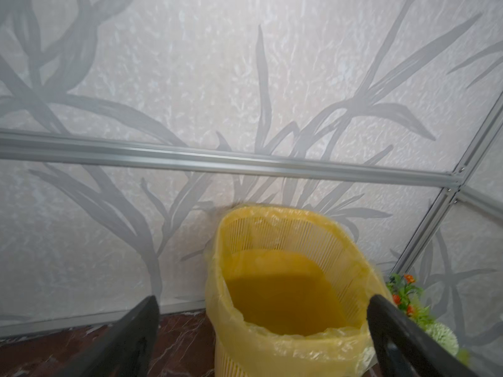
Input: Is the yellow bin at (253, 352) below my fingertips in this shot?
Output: yes
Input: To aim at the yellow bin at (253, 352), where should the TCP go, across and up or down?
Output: left 1.0 cm and down 16.4 cm
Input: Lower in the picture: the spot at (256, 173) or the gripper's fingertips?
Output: the gripper's fingertips
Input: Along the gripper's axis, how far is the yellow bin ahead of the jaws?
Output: 6.9 cm
